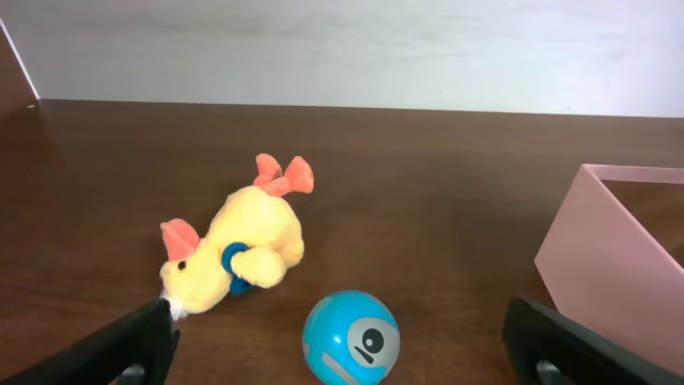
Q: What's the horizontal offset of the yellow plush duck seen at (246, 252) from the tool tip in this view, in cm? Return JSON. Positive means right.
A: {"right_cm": -6.8}
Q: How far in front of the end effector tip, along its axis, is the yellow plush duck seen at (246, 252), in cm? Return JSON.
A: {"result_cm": 13.0}
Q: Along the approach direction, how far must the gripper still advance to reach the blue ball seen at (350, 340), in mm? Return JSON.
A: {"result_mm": 62}
